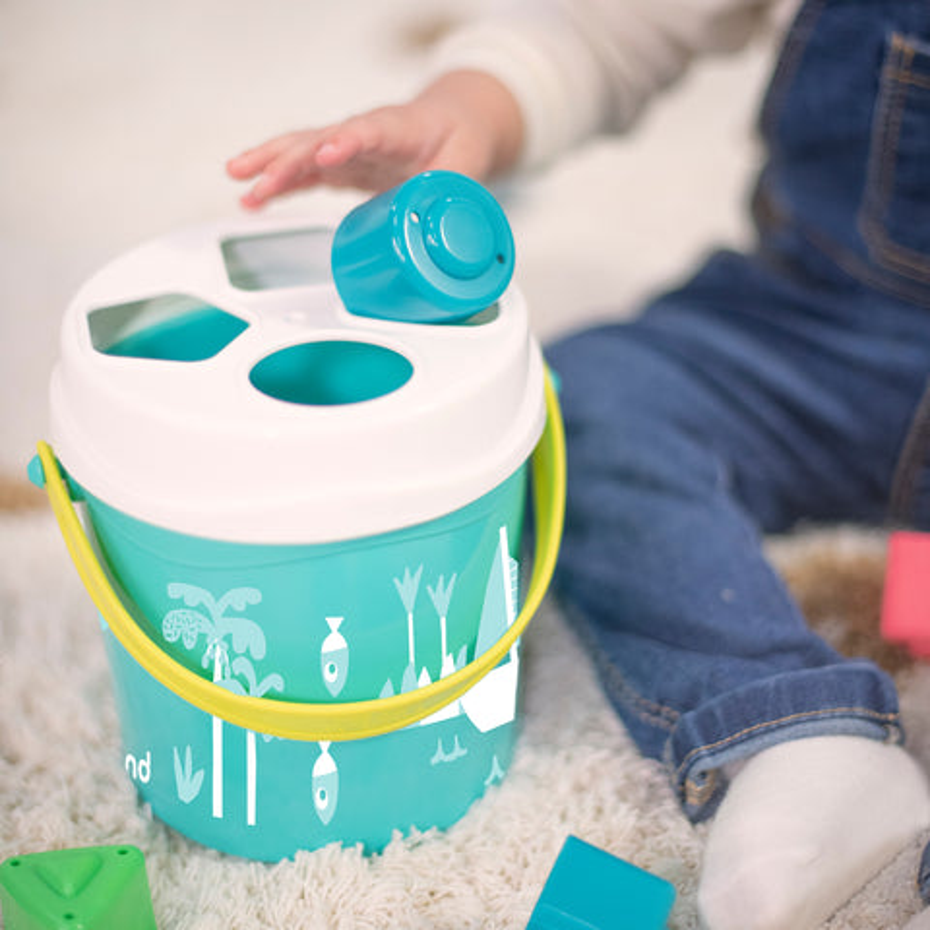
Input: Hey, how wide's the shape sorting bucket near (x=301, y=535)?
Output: Maybe 16 cm.
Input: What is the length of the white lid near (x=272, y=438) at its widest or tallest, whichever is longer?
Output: 15 cm end to end.
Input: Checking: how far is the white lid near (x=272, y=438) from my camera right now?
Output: The depth is 52 cm.
